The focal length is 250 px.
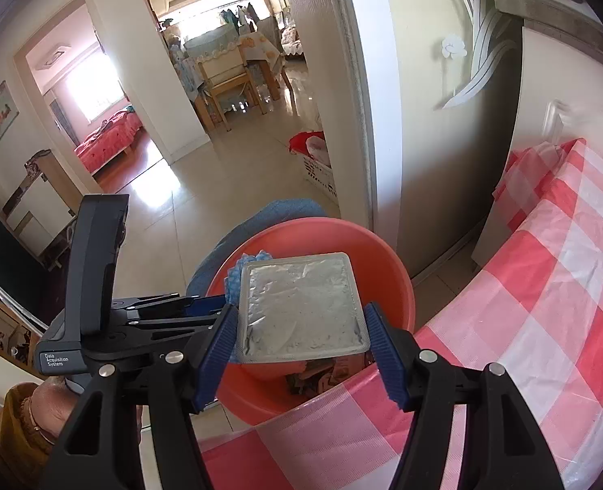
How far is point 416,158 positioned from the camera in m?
0.378

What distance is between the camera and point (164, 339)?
0.357ft

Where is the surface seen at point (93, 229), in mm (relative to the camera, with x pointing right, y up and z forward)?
(-109, 8, 97)

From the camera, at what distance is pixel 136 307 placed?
0.512ft

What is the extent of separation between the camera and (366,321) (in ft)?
0.372

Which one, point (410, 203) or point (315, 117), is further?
point (315, 117)

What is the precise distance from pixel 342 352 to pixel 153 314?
0.149 metres

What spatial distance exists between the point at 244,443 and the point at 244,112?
2.552m

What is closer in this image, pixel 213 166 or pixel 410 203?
pixel 410 203

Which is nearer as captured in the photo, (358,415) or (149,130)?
(358,415)

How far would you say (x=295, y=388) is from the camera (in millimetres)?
327

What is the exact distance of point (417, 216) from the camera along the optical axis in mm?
499

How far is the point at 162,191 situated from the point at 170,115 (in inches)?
26.83

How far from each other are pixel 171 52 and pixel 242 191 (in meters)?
1.559

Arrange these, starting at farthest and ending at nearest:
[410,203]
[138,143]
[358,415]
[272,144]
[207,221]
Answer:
[138,143]
[272,144]
[207,221]
[410,203]
[358,415]

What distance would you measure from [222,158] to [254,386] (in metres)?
1.694

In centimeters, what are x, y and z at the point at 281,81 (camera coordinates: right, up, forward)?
(-21.3, 176.0, 225.6)

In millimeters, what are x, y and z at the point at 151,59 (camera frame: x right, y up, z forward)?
(-1160, 1431, 1242)

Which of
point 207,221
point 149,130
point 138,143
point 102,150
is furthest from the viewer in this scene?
point 138,143

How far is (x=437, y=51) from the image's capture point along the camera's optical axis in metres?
0.244

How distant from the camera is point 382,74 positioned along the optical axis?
0.686 feet

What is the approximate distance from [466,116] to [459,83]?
7.9 centimetres

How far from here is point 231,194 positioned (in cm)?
131.4
